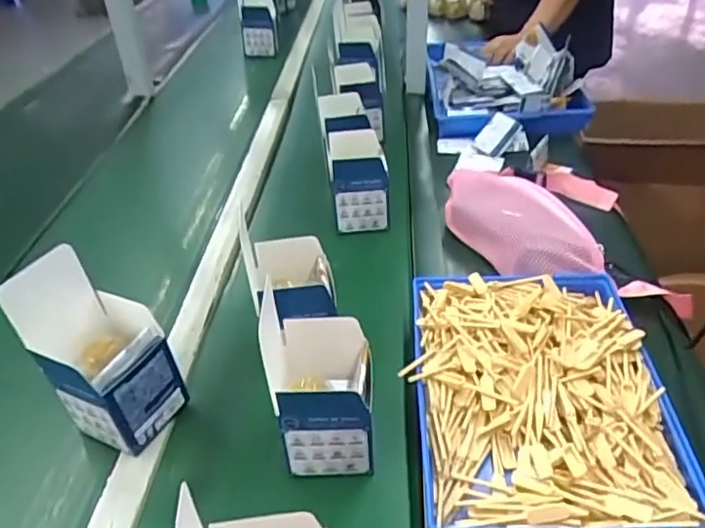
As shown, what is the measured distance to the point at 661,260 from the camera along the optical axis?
1208 millimetres

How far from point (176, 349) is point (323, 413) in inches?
10.89

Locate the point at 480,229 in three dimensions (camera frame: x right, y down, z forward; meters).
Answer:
(0.175, -0.047, 0.814)

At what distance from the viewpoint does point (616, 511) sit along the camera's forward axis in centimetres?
47.7

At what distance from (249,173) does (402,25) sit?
35.15 inches

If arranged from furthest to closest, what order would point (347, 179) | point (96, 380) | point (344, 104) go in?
point (344, 104)
point (347, 179)
point (96, 380)

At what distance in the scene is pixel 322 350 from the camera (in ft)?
1.89

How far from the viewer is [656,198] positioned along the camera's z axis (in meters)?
1.20

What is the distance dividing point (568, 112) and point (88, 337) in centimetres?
84.7

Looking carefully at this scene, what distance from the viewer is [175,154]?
143.6cm

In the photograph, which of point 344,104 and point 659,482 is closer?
point 659,482

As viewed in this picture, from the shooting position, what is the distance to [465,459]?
1.767 feet

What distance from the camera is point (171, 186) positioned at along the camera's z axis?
1.47 metres

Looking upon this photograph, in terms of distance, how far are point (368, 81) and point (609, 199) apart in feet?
1.51

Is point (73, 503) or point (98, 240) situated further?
point (98, 240)

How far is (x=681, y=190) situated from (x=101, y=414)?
1.14m

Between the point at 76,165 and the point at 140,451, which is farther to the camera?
the point at 76,165

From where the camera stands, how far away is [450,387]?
0.58m

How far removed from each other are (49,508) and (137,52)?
935 mm

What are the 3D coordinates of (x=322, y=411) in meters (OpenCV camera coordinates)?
(-0.025, 0.123, 0.503)

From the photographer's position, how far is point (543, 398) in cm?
56.4

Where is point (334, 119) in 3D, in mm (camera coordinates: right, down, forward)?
(-26, -219, 912)

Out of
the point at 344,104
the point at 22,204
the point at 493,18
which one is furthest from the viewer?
the point at 493,18
